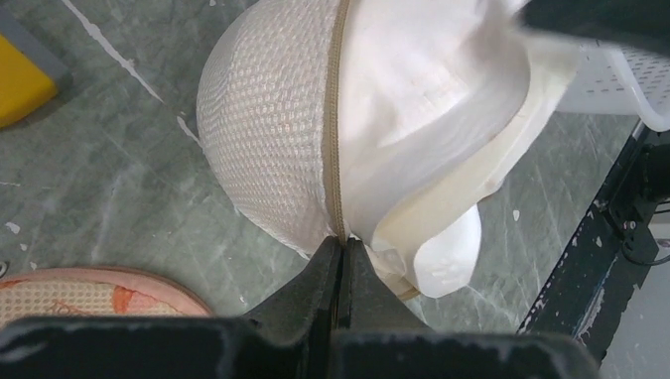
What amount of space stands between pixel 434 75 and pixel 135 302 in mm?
185

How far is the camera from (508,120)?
0.12 metres

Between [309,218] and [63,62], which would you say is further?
[63,62]

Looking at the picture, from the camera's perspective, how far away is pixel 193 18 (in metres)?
0.28

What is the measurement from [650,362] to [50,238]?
0.58m

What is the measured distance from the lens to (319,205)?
0.14m

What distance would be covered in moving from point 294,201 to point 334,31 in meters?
0.06

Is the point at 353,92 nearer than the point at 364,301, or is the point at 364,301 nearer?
the point at 364,301

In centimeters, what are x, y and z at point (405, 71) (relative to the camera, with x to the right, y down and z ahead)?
(2.3, -3.7, 13.6)

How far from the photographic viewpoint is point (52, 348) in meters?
0.03

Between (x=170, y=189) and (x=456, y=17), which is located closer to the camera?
(x=456, y=17)

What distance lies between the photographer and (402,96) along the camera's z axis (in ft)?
0.45

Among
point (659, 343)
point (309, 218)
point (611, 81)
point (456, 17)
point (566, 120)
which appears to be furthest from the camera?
point (659, 343)

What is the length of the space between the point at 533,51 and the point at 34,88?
22.8cm

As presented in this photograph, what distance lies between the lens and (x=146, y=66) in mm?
263

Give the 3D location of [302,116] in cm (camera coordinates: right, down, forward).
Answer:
(-1.0, -2.3, 14.0)

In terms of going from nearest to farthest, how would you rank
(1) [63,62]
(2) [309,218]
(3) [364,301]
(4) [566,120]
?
1. (3) [364,301]
2. (2) [309,218]
3. (1) [63,62]
4. (4) [566,120]

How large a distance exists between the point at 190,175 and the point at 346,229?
0.527 ft

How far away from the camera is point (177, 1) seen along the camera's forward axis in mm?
275

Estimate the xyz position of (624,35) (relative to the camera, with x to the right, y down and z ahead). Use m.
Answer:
(0.072, -0.039, 0.102)

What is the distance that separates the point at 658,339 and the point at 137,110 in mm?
581

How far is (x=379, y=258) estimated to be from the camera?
0.517 ft

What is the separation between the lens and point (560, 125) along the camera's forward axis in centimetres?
42.9
